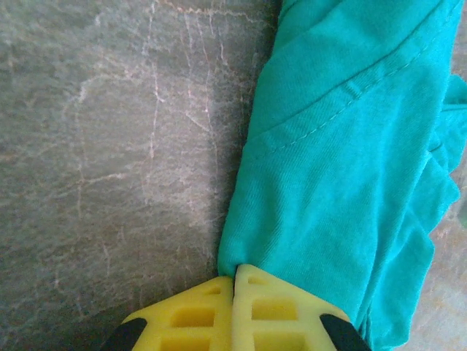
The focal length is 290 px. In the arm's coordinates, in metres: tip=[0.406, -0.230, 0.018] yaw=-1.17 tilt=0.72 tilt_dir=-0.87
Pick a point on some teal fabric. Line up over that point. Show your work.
Teal fabric: pixel (344, 189)
Going straight down, the gripper lands at: (226, 277)
Gap right in the image ≈ 0.033 m
Gap up in the image ≈ 0.028 m
Image right, in the arm's axes = (cos(yaw), sin(yaw)) = (cos(-1.17), sin(-1.17)) = (0.390, -0.921)
Image up, in the arm's axes = (-sin(yaw), cos(yaw)) = (0.921, 0.390)
Move = gap right · image right + gap up · image up = 0.033 · (0.390, -0.921) + 0.028 · (0.921, 0.390) = (0.039, -0.019) m
Target = tip + move = (0.406, -0.230) + (0.039, -0.019) = (0.445, -0.249) m
Length of the move = √(0.039² + (-0.019)²) = 0.043 m
Already lined up (within 0.02 m)? 0.043 ≥ 0.02, so no
